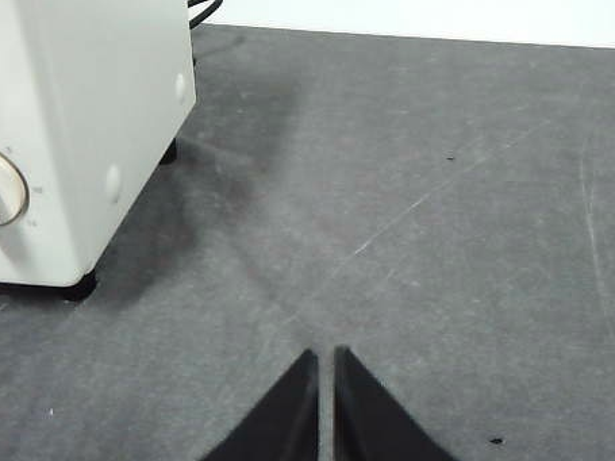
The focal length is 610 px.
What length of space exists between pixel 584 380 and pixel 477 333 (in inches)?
1.95

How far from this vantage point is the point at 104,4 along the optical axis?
266 mm

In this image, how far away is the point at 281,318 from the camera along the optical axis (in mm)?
297

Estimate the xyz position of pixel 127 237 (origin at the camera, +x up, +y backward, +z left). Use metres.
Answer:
(-0.004, -0.347, 0.101)

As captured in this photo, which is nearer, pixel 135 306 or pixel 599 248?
pixel 135 306

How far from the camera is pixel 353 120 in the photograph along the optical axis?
484 millimetres

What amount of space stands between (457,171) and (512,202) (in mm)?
48

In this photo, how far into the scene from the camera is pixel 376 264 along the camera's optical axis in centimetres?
33.3

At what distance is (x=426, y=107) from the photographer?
20.11 inches

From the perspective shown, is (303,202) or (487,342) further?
(303,202)

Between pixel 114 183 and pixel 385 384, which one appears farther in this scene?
pixel 114 183

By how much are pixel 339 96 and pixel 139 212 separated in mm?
228

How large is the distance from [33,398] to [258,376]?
3.63 inches

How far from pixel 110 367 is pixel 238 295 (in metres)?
0.070

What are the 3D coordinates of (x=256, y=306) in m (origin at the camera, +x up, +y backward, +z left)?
(-0.038, -0.303, 0.025)

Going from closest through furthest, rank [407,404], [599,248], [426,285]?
[407,404] < [426,285] < [599,248]

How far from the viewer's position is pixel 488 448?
0.782 feet

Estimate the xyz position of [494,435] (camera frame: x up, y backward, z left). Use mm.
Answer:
(-82, -243, -74)

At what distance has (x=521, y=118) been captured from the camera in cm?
49.7

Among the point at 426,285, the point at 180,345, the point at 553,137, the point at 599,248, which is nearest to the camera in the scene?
the point at 180,345

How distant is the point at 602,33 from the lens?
0.633 meters

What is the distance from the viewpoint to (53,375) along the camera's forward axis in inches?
10.43
